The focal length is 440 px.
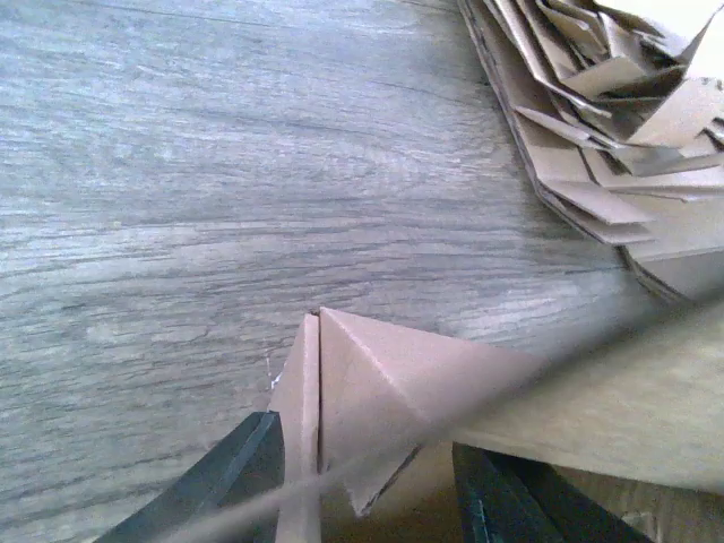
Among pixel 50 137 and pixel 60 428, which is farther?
pixel 50 137

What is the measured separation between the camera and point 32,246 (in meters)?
0.183

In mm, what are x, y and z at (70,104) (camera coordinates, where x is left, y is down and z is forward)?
(144, -83, 213)

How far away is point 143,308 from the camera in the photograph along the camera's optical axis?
0.621ft

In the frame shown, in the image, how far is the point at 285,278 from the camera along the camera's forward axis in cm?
21.7

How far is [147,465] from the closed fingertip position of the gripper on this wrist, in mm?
118

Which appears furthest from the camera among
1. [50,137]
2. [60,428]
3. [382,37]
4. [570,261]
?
[382,37]

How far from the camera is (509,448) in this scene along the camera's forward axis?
0.068 meters

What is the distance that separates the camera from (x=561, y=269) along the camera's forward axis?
287mm

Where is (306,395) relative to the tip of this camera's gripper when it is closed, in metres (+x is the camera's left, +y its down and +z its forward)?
(0.018, 0.001, 0.035)

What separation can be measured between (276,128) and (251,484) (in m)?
0.217

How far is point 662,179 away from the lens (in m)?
0.337

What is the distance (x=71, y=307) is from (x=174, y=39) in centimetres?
16.4

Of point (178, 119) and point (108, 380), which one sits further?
point (178, 119)

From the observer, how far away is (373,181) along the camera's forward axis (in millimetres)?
260

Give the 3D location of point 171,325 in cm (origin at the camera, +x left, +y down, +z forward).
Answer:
(8.4, 2.2, 19.0)

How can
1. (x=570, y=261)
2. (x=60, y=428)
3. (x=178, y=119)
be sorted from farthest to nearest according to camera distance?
1. (x=570, y=261)
2. (x=178, y=119)
3. (x=60, y=428)

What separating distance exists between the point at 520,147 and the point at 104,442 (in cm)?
29.9

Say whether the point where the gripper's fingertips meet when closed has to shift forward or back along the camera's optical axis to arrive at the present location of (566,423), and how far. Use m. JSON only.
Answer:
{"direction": "back", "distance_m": 0.028}

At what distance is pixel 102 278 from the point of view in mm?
188

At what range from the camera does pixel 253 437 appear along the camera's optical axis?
7.7cm

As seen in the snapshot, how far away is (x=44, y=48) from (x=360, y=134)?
16.8cm

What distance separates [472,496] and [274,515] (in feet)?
0.123

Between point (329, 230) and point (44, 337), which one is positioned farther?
point (329, 230)

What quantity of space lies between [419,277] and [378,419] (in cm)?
15.5

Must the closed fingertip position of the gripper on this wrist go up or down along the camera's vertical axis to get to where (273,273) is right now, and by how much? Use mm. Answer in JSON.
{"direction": "up", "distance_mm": 36}

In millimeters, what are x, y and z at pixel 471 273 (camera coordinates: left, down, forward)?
(-61, -1, 259)
